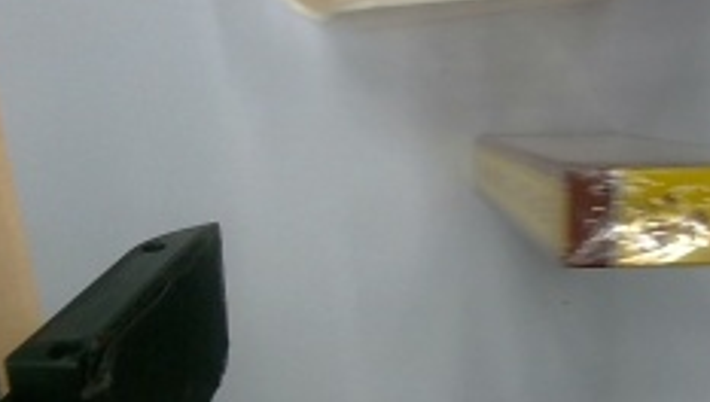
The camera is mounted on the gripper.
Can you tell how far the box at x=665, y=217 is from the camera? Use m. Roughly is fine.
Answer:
The distance from the camera to the box at x=665, y=217 is 0.14 metres.
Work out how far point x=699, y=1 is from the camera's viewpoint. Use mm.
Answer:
The depth of point x=699, y=1 is 252 millimetres.
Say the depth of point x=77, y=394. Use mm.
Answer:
Point x=77, y=394 appears at a camera distance of 66 millimetres.
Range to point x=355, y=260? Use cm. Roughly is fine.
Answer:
The z-distance from the camera to point x=355, y=260 is 27 centimetres.
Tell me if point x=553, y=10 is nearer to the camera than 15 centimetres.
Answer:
no
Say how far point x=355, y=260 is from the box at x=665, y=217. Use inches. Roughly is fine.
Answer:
The distance separating point x=355, y=260 and the box at x=665, y=217 is roughly 6 inches.
